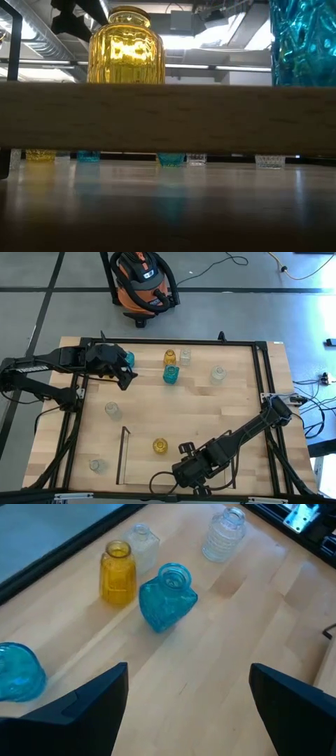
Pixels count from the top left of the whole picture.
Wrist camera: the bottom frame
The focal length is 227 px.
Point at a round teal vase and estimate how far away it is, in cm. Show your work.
Pixel: (5, 672)
Opposite edges: (5, 700), (7, 641)
Apparent size = √((7 − 5)² + (700 − 641)²) = 59 px
Physical size ≈ 6.8 cm
Depth = focal length × physical size ÷ apparent size = 227 × 6.8 ÷ 59 = 26.2 cm
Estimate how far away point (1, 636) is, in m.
0.35
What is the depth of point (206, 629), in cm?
43.0
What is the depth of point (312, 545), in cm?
58.2
